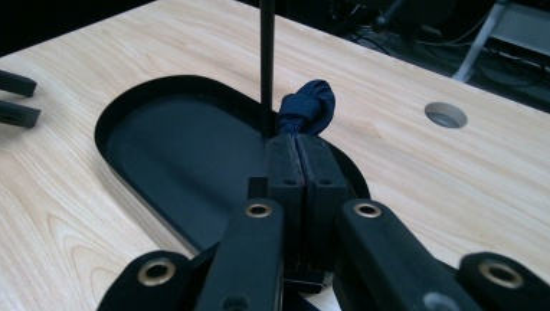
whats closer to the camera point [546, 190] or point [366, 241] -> Point [366, 241], I think.
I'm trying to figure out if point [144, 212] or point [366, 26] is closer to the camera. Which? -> Pretty sure it's point [144, 212].
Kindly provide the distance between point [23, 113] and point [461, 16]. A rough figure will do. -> I'd say 1.92 m.
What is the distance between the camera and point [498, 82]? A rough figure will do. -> 1.54 m or so.
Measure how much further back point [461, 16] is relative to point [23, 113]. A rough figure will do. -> It's 1.30 m deeper.
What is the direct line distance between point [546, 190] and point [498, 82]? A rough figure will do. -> Estimated: 1.54 m.
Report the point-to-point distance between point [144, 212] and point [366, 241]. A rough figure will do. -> It comes to 0.26 m.
